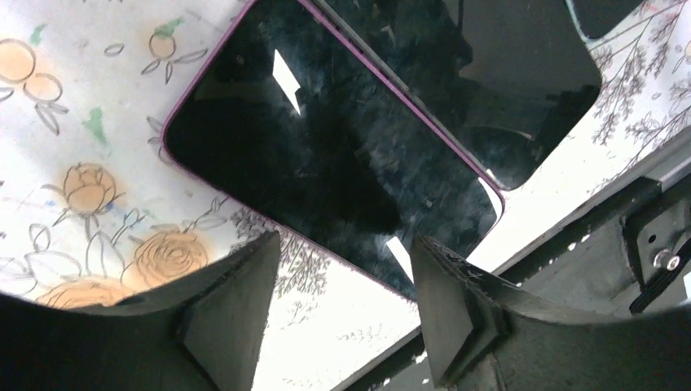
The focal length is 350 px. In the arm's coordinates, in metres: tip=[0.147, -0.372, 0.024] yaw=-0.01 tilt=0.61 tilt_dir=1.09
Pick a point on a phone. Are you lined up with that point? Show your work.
Phone: pixel (293, 128)
Spot straight below the gripper: (339, 240)
Gap right in the image ≈ -0.018 m
Gap up in the image ≈ 0.050 m
Image right, in the arm's axes = (cos(yaw), sin(yaw)) = (cos(-0.01), sin(-0.01)) = (1.000, -0.010)
Image up, in the arm's axes = (-sin(yaw), cos(yaw)) = (0.010, 1.000)
Move = gap right × image right + gap up × image up = -0.018 × (1.000, -0.010) + 0.050 × (0.010, 1.000) = (-0.017, 0.050) m
Goal = tip + move = (0.147, -0.372) + (-0.017, 0.050) = (0.130, -0.322) m
Distance to move = √((-0.017)² + 0.050²) = 0.053 m
Lined up (within 0.02 m)? 0.053 ≥ 0.02, so no
